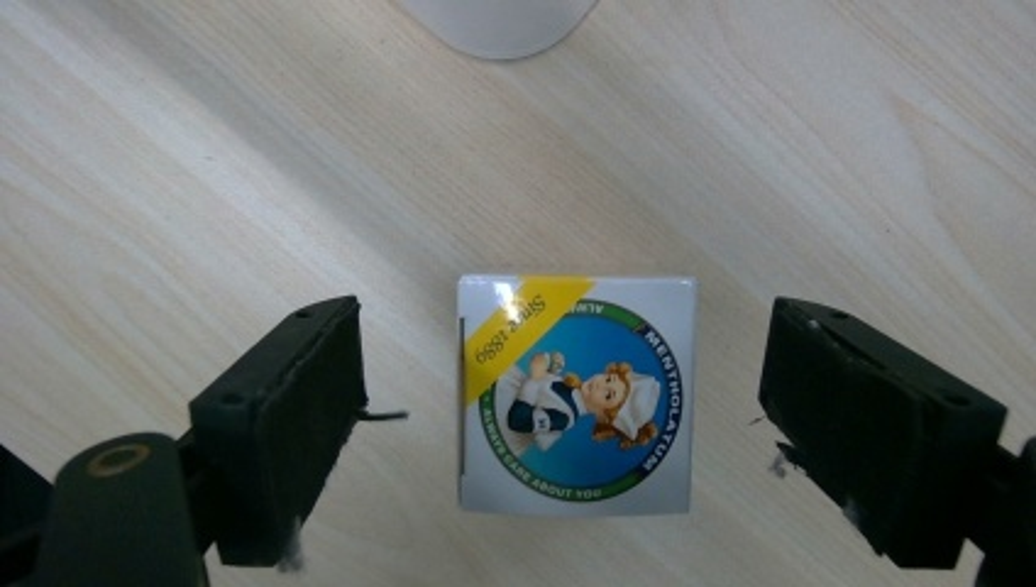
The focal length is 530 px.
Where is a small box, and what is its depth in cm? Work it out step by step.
Pixel: (577, 343)
Endpoints: (577, 277), (577, 514)
Apparent span = 514 − 277 = 237 px
Actual span ≈ 4.5 cm
Distance from the camera = focal length × actual span ÷ apparent span = 530 × 4.5 ÷ 237 = 10.1 cm
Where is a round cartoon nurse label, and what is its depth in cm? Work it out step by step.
Pixel: (580, 409)
Endpoints: (520, 478), (664, 339)
Apparent span = √((664 − 520)² + (478 − 339)²) = 200 px
Actual span ≈ 3.8 cm
Distance from the camera = focal length × actual span ÷ apparent span = 530 × 3.8 ÷ 200 = 10.1 cm
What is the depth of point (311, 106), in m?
0.159
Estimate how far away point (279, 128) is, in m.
0.160
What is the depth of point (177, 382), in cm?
16.7
